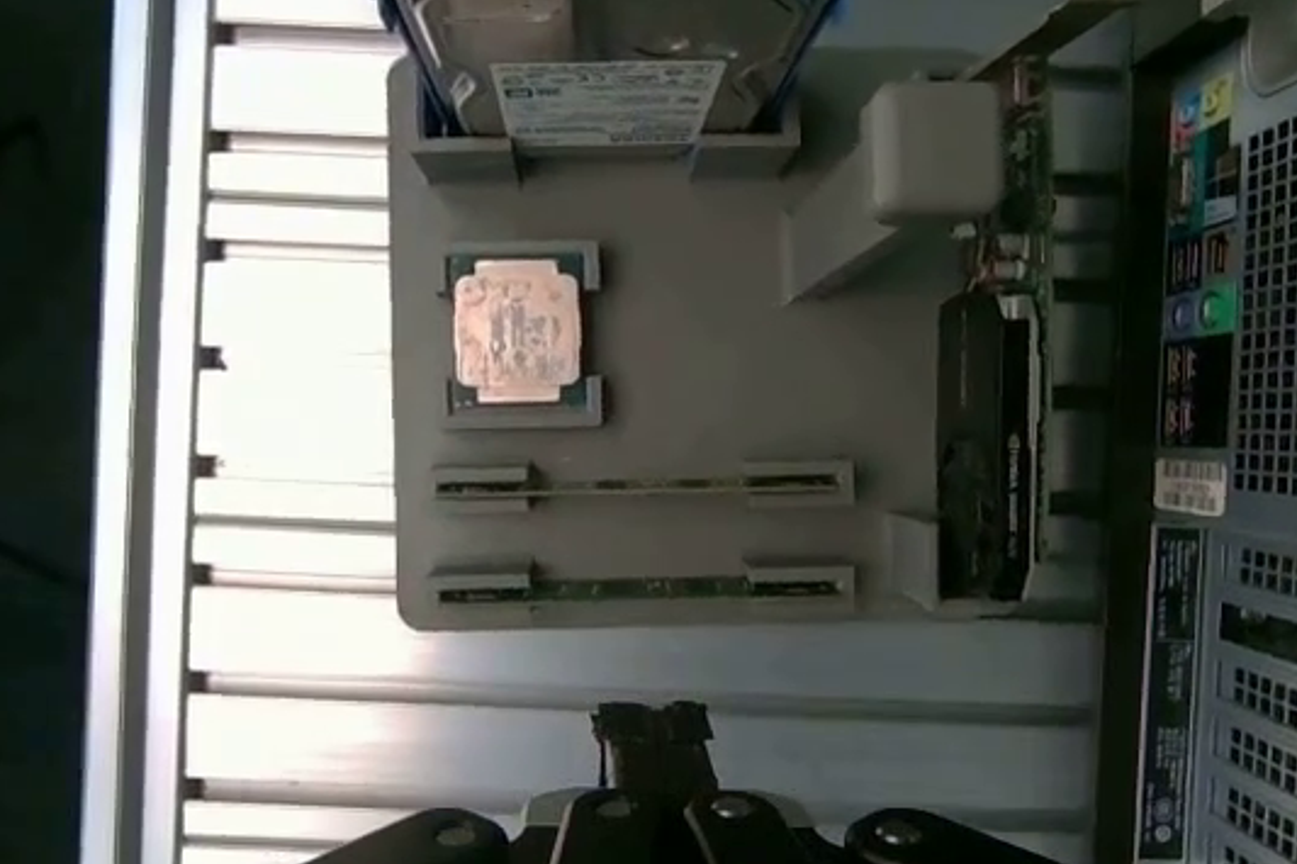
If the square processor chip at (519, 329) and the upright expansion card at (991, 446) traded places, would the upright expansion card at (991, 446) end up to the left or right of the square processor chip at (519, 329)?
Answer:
left
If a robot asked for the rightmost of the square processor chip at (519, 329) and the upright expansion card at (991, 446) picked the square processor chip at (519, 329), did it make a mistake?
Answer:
yes
